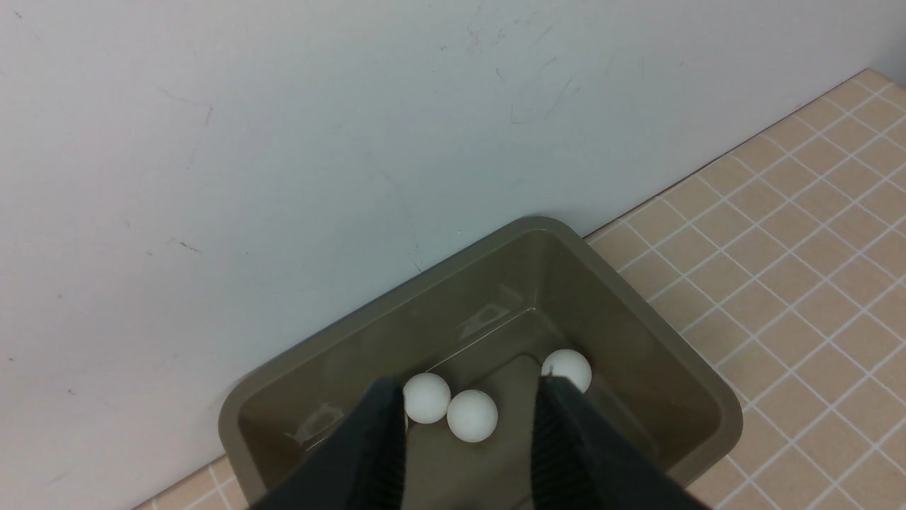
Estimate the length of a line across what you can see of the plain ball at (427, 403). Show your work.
Actual size ≈ 3.9 cm
Edge pixels: (424, 372), (429, 422)
Apparent size = sqrt((429 - 424)^2 + (422 - 372)^2) = 50 px
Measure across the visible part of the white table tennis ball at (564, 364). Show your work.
Actual size ≈ 3.8 cm
Edge pixels: (547, 357), (591, 377)
Apparent size = sqrt((591 - 547)^2 + (377 - 357)^2) = 48 px
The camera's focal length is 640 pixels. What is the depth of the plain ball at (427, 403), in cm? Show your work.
Distance = focal length * actual size / apparent size = 640 * 3.9 / 50 = 49.9 cm
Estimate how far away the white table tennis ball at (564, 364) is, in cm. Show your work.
Distance = focal length * actual size / apparent size = 640 * 3.8 / 48 = 50.7 cm
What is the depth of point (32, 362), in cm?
34.5
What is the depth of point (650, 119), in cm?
54.4
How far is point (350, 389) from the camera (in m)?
0.513
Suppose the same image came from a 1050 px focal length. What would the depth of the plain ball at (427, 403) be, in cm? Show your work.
Distance = focal length * actual size / apparent size = 1050 * 3.9 / 50 = 81.9 cm
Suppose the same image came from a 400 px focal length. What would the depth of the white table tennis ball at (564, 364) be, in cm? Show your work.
Distance = focal length * actual size / apparent size = 400 * 3.8 / 48 = 31.7 cm
